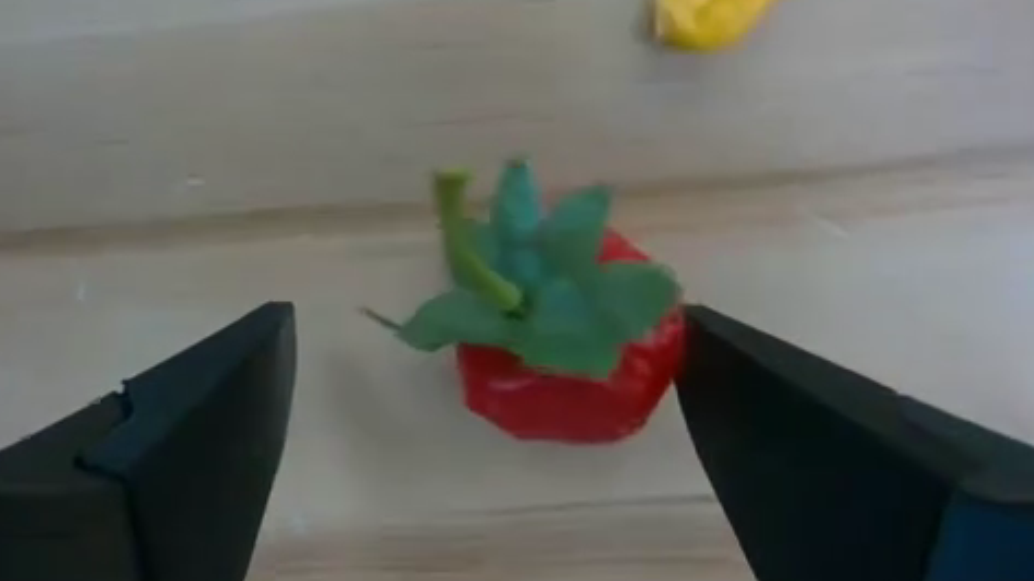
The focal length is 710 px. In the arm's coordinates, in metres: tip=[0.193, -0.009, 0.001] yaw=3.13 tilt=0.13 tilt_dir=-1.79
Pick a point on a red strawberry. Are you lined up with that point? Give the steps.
Red strawberry: pixel (565, 354)
Where the gripper would land: (486, 333)
Error right in the image ~ 0.008 m
Error up in the image ~ 0.004 m
Image right, in the arm's axes = (cos(yaw), sin(yaw)) = (cos(3.13), sin(3.13)) = (-1.000, 0.012)
Image up, in the arm's axes = (-sin(yaw), cos(yaw)) = (-0.012, -1.000)
Move = error right * image right + error up * image up = 0.008 * (-1.000, 0.012) + 0.004 * (-0.012, -1.000) = (-0.008, -0.004) m
Goal = tip + move = (0.193, -0.009) + (-0.008, -0.004) = (0.185, -0.013) m
Length of the move = sqrt((-0.008)**2 + (-0.004)**2) = 0.009 m
Lined up (within 0.02 m)? 0.009 < 0.02, so yes
